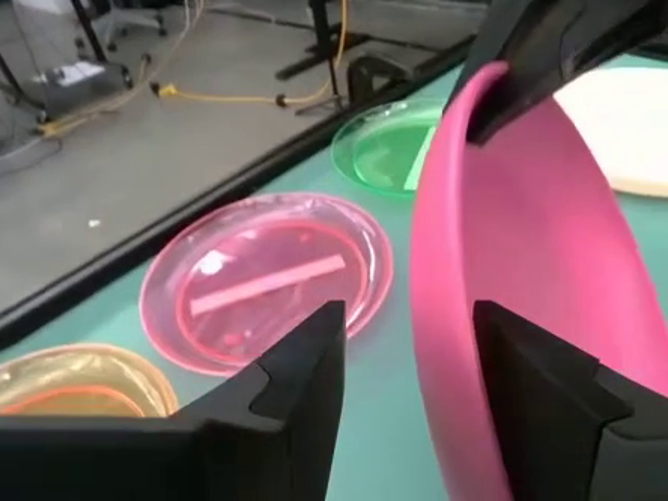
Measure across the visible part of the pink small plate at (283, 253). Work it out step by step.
Actual span ≈ 15.5 cm
Edge pixels: (142, 316), (388, 240)
Span in the image = sqrt((388 - 142)^2 + (316 - 240)^2) = 257 px
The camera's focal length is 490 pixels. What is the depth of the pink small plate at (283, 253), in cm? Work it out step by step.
Distance from the camera = focal length * actual span / span in the image = 490 * 15.5 / 257 = 29.6 cm
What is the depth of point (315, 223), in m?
0.341
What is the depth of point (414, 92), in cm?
49.6
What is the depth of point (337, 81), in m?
2.552
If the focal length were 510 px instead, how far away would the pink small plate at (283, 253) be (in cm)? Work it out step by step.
Distance from the camera = focal length * actual span / span in the image = 510 * 15.5 / 257 = 30.8 cm
